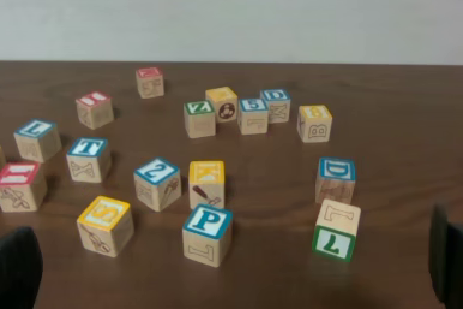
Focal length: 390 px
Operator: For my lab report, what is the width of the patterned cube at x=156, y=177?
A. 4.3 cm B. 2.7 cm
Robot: A.
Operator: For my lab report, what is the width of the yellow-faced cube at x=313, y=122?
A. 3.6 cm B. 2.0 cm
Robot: A.
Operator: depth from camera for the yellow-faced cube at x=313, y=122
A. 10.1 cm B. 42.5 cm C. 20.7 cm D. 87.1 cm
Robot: B.
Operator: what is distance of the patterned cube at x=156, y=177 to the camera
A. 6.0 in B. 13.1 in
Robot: B.
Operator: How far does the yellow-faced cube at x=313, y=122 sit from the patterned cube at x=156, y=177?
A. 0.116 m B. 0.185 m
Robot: B.
